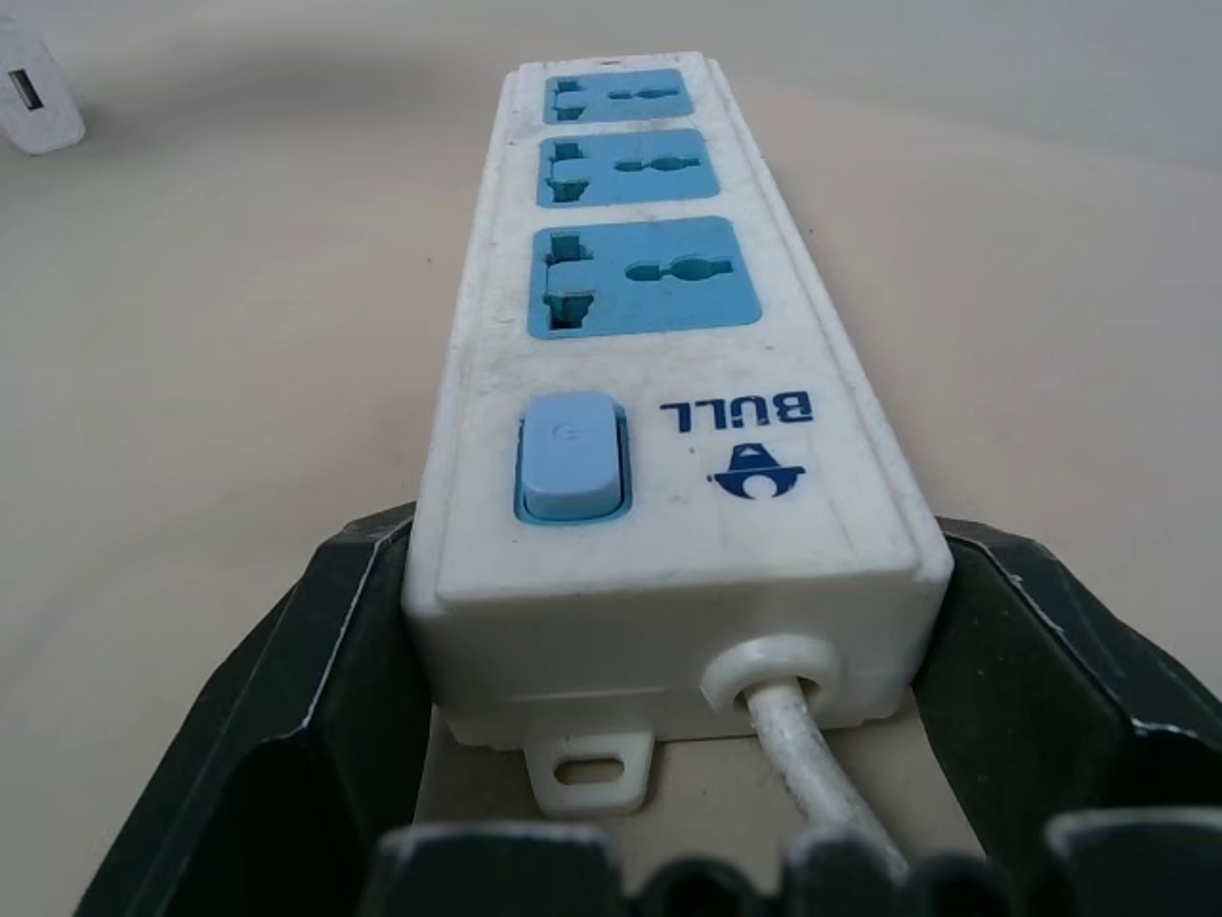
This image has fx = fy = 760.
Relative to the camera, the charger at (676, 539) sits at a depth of 8 centimetres.
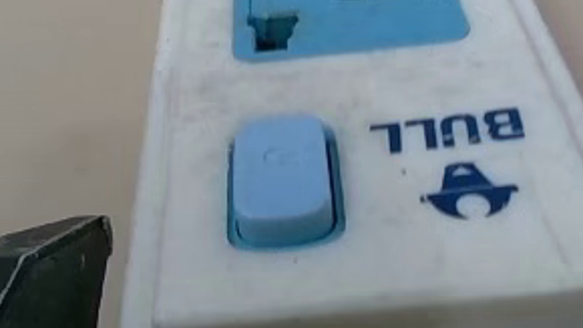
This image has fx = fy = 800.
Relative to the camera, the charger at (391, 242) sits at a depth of 8 centimetres.
